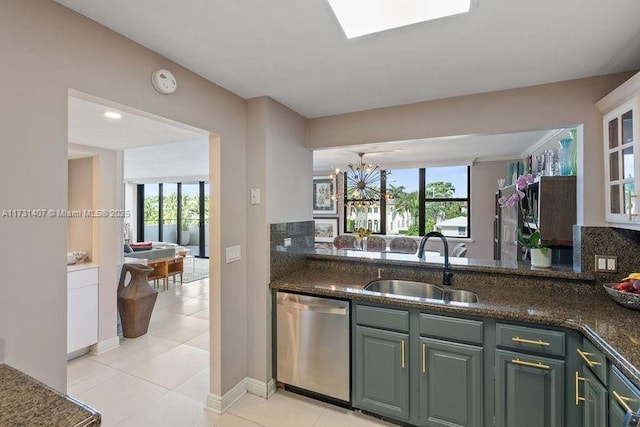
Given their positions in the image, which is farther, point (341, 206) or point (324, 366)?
point (341, 206)

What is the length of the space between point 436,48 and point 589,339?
171 centimetres

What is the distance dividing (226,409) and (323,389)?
744mm

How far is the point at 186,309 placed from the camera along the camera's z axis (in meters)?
4.43

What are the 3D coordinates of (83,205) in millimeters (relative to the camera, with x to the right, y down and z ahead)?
(-2550, -86, 3148)

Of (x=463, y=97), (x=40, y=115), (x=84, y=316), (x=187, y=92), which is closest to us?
(x=40, y=115)

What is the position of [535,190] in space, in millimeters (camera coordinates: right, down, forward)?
(1832, -196, 2482)

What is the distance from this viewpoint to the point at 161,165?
6215mm

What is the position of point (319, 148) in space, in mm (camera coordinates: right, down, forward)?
(-5, -647, 2908)

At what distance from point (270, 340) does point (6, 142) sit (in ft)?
6.63

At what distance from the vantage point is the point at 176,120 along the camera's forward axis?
1.86 m

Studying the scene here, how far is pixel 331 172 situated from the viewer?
7.05 m

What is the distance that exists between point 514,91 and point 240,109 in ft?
6.92

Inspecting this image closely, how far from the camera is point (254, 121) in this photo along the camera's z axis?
2.41 meters

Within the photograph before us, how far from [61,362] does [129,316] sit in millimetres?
2395

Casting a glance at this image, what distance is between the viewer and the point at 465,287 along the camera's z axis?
7.54 feet

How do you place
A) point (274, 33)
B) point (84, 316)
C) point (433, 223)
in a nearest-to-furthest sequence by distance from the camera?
point (274, 33) → point (84, 316) → point (433, 223)

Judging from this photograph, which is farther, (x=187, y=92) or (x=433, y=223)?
(x=433, y=223)

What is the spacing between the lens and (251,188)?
2418 millimetres

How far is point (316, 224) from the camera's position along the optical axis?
7156 mm

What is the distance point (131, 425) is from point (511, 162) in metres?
6.20

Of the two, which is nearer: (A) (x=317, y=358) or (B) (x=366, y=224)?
(A) (x=317, y=358)

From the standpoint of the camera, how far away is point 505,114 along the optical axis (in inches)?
86.5
